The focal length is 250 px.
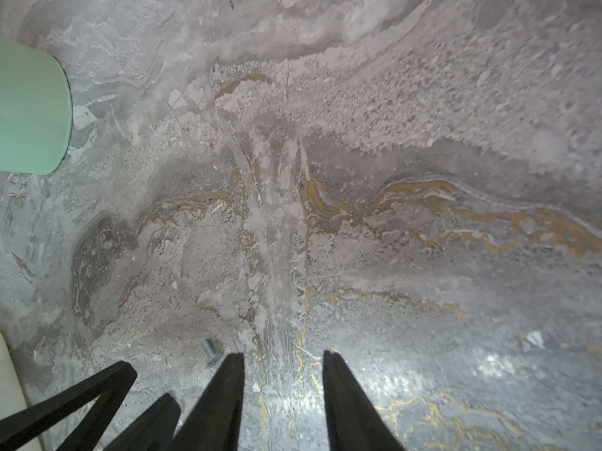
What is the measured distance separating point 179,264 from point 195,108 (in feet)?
0.332

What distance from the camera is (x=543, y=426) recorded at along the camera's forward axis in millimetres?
112

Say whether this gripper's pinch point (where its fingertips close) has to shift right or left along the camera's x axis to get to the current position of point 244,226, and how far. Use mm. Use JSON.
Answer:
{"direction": "left", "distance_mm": 30}

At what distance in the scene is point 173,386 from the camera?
188 mm

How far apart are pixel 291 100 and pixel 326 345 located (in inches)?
5.06

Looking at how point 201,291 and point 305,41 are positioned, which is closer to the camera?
point 305,41

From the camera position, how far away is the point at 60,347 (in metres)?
0.242

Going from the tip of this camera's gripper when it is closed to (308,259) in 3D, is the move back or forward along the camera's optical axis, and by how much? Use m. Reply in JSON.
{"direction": "forward", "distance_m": 0.047}

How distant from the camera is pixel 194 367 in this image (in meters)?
0.179

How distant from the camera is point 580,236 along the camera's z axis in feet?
0.340

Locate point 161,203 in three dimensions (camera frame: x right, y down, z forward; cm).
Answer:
(-10.3, -1.5, 18.0)

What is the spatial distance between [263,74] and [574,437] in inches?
8.28

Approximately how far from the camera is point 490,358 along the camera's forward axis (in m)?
0.117

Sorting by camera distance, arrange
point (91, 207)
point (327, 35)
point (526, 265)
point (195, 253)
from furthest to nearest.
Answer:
point (91, 207), point (195, 253), point (327, 35), point (526, 265)

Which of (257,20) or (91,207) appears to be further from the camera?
(91,207)

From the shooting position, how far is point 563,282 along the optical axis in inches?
4.19

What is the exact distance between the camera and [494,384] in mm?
117

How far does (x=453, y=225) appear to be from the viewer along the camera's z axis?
0.118 meters

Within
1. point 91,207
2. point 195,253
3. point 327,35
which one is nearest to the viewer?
point 327,35

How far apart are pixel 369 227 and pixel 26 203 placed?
0.347m

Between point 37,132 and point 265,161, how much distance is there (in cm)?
20.3

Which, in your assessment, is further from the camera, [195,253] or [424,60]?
[195,253]

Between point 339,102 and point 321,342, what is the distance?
0.399 ft

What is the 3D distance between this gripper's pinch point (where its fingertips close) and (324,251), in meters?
0.060

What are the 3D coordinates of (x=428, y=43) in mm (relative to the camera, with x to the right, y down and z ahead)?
(57, -76, 116)

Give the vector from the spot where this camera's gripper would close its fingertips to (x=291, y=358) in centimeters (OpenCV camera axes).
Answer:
(-0.1, 2.4, 5.5)

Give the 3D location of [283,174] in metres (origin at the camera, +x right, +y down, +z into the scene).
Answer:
(-0.011, -0.027, 0.144)
